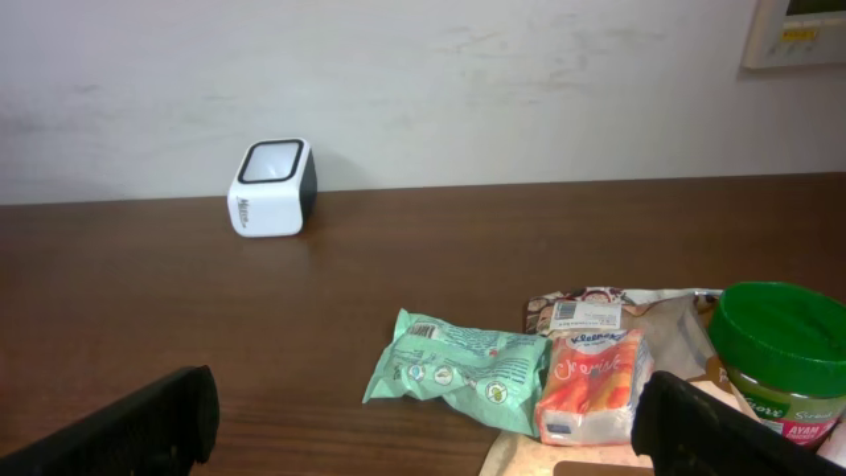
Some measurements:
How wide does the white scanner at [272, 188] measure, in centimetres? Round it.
Around 11 cm across.
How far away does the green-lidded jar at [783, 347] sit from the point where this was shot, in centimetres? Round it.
Its depth is about 21 cm.
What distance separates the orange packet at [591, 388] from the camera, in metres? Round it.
Somewhere near 0.22 m.
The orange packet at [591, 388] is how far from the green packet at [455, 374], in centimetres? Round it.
I'd say 8 cm.
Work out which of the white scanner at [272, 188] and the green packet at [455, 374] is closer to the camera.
The green packet sits closer.
